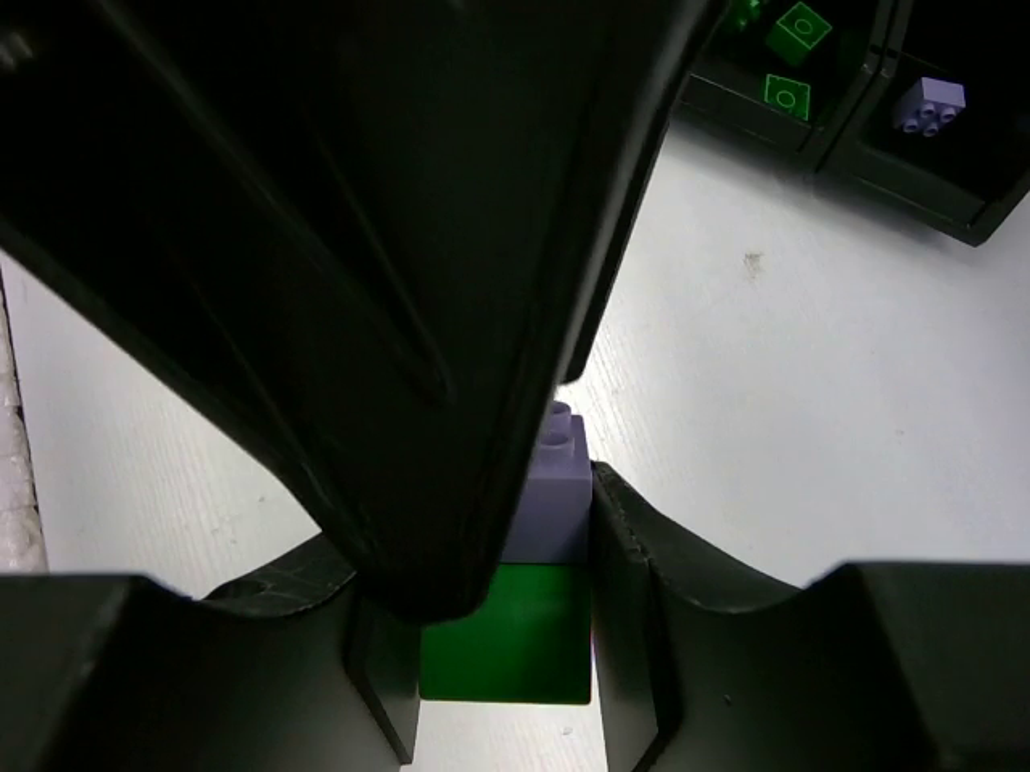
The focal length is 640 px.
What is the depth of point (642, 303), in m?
0.397
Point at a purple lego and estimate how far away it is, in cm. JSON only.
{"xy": [549, 526], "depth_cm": 12.2}
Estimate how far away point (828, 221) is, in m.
0.433
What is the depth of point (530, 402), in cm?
6.3
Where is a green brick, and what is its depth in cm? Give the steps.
Location: (789, 95)
Edges: (765, 92), (809, 102)
Span in the image = √((809 − 765)² + (102 − 92)²) = 45 px
Real span ≈ 3.0 cm
Distance from the camera = focal length × real span ÷ span in the image = 640 × 3.0 ÷ 45 = 42.7 cm
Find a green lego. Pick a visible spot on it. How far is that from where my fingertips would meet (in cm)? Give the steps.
Where the fingertips would meet: at (509, 472), depth ≈ 14.9 cm
Green lego: at (520, 650), depth ≈ 11.8 cm
Forward = object depth − fingertip depth = 11.8 − 14.9 = -3.1 cm
Right of the fingertips ≈ 0.2 cm
Down from the fingertips ≈ 2.9 cm
Total distance = √(forward² + right² + down²) = √((-3.1)² + 0.2² + 2.9²) = 4.2 cm
